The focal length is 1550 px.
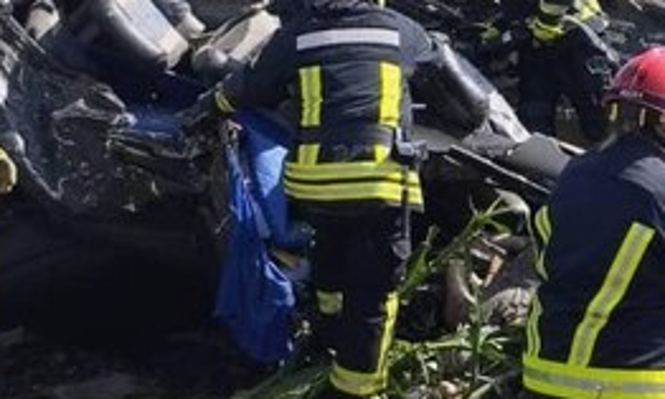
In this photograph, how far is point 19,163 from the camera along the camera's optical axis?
6.14 meters

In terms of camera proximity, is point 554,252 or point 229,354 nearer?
point 554,252

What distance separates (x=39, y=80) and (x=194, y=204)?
808 millimetres

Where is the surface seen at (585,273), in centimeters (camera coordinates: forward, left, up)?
(413, -67, -19)

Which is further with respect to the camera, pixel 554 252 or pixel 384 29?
pixel 384 29

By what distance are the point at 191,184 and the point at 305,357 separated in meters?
0.83

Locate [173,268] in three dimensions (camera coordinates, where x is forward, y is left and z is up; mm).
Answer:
(6582, 674, -291)

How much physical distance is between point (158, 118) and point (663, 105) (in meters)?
2.86

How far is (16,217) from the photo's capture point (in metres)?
6.37

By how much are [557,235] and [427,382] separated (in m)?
1.94

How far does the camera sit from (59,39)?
656cm

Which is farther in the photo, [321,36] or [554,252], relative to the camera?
[321,36]

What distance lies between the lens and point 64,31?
21.6ft

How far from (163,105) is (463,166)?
4.51 ft

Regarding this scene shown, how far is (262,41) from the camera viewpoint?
22.2 feet

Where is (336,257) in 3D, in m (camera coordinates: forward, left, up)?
(5.78, -0.01, -0.22)

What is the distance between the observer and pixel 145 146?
617cm

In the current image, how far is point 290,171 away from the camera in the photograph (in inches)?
227

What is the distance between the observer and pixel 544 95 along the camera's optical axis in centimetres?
786

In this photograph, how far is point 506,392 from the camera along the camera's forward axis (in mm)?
5845

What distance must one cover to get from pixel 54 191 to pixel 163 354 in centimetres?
95
